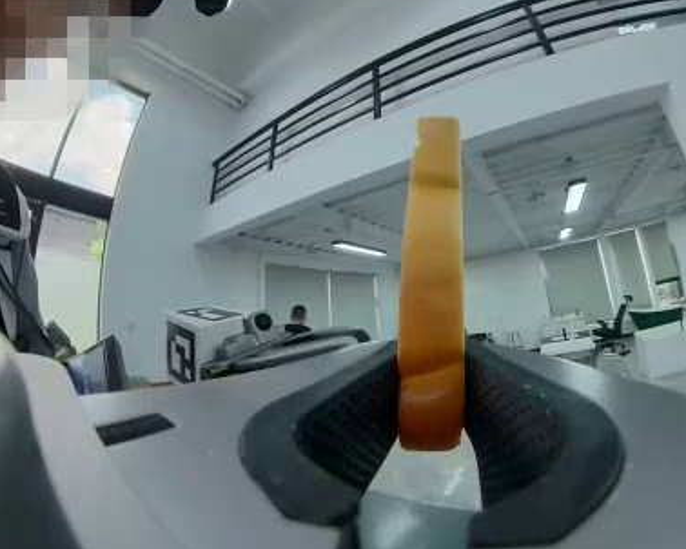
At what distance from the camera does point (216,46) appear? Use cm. Around 397.6 centimetres
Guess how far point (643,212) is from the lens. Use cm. Around 343.1 centimetres
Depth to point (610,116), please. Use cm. Around 123.8 centimetres
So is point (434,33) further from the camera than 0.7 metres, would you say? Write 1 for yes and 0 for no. 1
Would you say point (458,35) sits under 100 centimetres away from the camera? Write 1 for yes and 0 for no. 0
